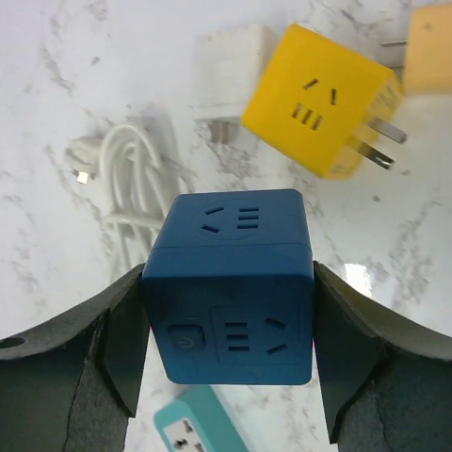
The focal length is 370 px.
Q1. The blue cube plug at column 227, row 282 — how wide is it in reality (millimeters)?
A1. Around 56 mm

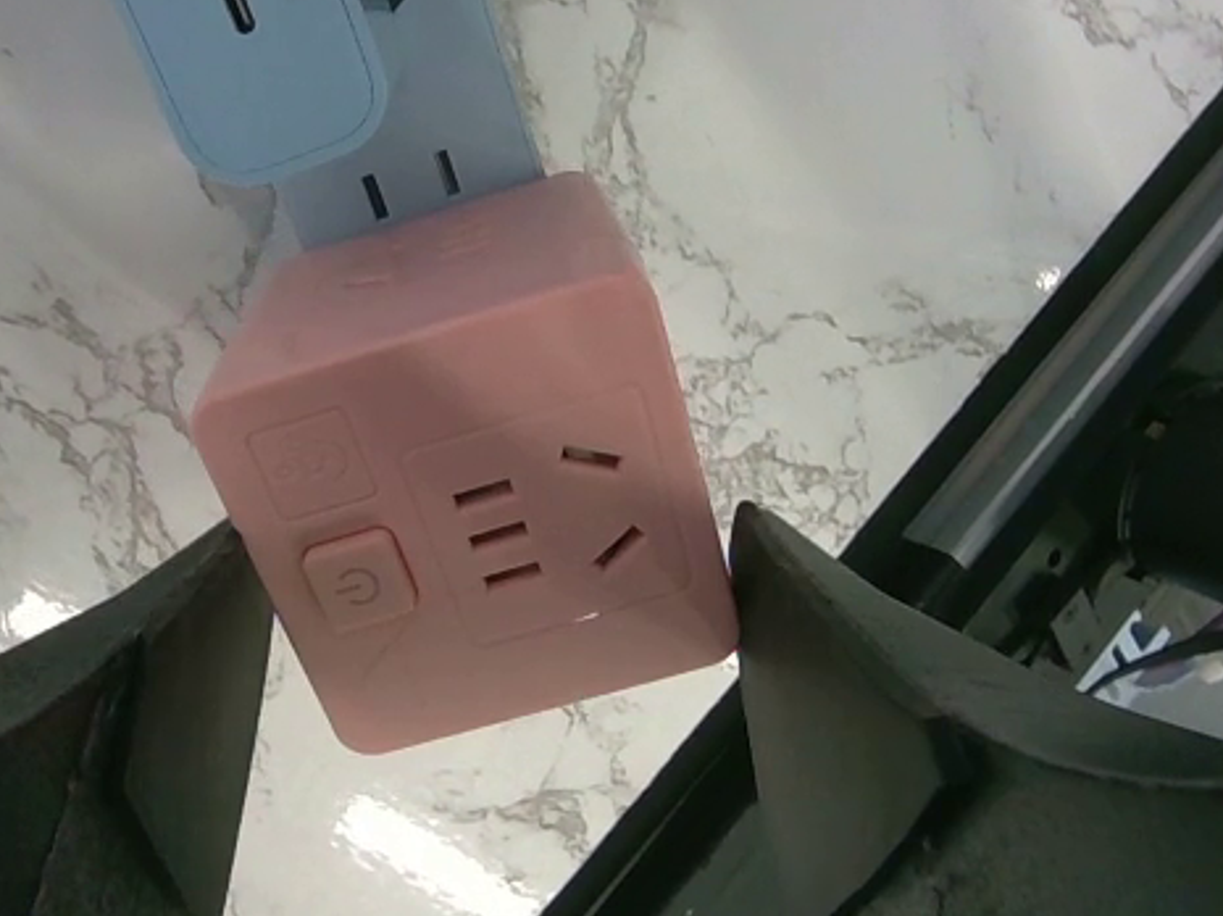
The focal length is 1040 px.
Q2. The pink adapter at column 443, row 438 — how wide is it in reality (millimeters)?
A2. Around 56 mm

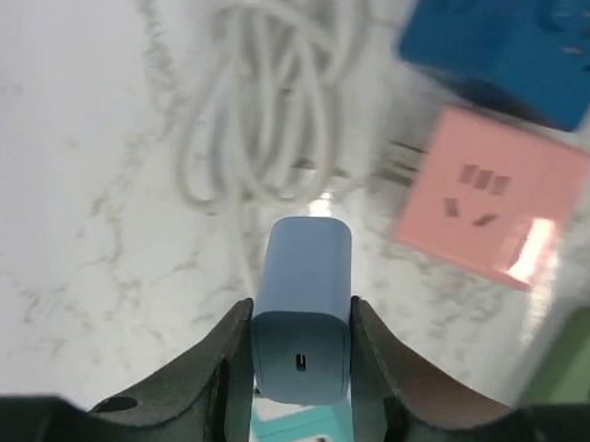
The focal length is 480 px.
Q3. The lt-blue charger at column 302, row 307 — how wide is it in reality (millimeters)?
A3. Around 25 mm

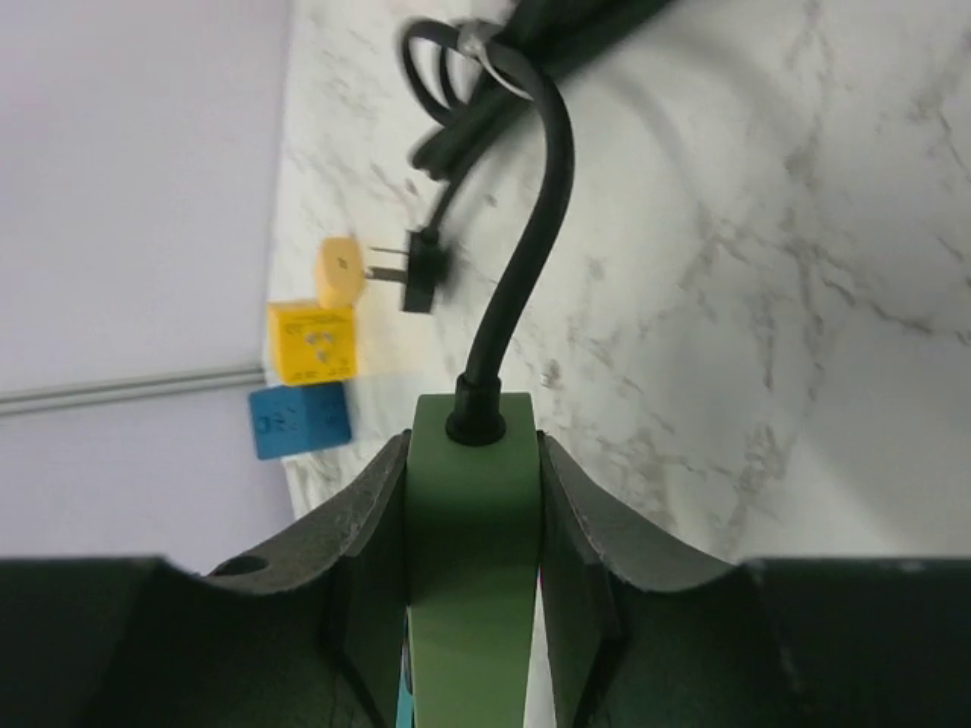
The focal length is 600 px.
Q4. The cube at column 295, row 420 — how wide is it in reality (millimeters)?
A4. Around 52 mm

